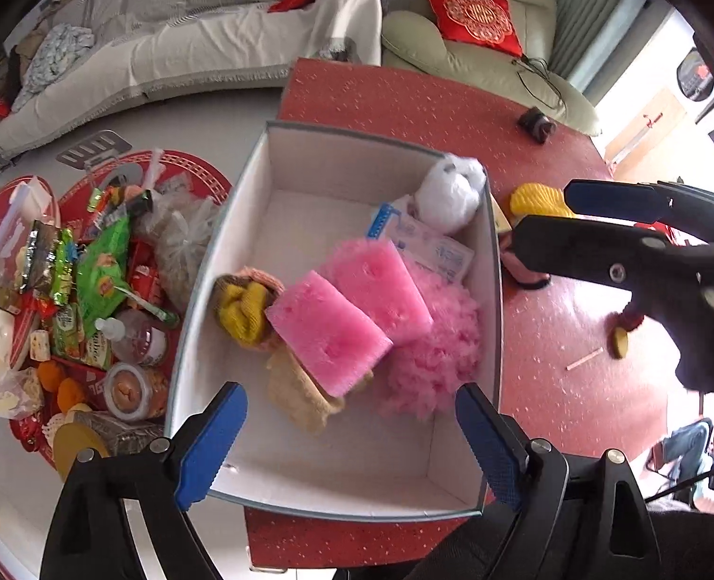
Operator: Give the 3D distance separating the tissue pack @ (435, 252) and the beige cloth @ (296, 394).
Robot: About 157 mm
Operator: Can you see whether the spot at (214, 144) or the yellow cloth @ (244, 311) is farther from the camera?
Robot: The spot at (214, 144)
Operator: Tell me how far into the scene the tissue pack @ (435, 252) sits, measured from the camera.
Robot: About 238 mm
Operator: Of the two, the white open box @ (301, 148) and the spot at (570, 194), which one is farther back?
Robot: The white open box @ (301, 148)
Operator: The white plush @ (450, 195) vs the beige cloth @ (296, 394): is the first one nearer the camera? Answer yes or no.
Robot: No
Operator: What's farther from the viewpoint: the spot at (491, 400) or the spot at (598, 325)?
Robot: The spot at (598, 325)
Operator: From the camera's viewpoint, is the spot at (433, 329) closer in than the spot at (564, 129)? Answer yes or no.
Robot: Yes
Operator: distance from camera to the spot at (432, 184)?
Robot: About 218 mm
